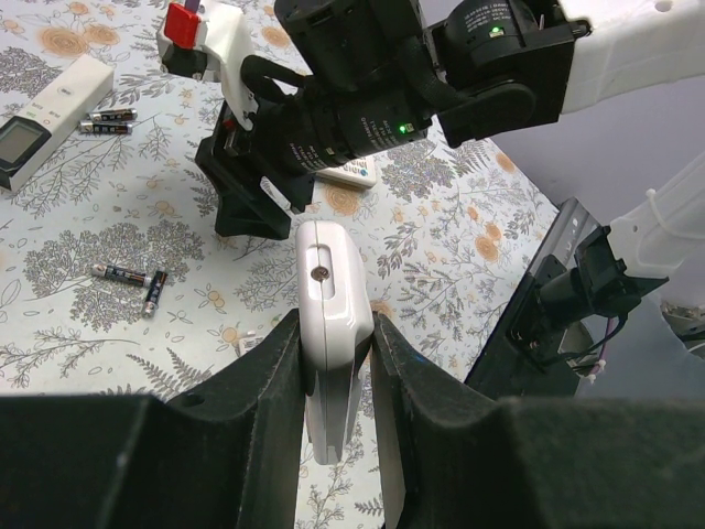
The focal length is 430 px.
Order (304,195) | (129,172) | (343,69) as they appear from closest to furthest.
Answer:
(343,69)
(304,195)
(129,172)

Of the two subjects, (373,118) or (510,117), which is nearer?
(510,117)

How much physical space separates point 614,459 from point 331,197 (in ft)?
1.54

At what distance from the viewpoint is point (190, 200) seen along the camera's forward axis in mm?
399

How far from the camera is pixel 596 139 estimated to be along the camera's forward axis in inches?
27.40

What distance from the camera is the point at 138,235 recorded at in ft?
1.18

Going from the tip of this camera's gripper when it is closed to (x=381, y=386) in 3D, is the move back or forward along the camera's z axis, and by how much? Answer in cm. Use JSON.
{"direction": "back", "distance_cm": 5.0}

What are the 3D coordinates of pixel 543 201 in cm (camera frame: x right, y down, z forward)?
(33.4, -11.3, 72.0)

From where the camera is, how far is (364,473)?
356 mm

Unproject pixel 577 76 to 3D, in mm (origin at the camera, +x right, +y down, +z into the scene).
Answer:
(134, -110, 245)

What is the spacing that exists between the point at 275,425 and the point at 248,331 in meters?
0.30

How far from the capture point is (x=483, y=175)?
2.187 ft

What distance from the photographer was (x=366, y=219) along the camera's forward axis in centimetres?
49.9

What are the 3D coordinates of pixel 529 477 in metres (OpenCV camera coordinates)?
(0.013, 0.015, 0.030)

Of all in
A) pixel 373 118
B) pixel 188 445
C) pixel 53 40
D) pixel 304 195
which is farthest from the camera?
pixel 53 40

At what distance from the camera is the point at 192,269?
0.37 meters

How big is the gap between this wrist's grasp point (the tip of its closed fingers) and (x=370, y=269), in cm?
31.8

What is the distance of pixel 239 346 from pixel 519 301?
376 mm

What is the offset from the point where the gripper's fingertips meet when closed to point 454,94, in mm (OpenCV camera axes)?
(65, -118, 97)

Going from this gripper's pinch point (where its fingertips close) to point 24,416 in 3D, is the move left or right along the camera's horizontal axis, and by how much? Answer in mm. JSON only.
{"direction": "left", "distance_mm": 23}

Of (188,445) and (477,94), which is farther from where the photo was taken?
(477,94)

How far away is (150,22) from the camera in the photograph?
48.3cm

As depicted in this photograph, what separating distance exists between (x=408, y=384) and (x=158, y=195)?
36.2cm

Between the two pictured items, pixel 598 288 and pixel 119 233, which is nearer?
pixel 119 233

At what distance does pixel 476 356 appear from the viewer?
18.85 inches

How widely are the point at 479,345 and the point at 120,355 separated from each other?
36.4cm

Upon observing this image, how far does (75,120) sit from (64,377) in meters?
0.22
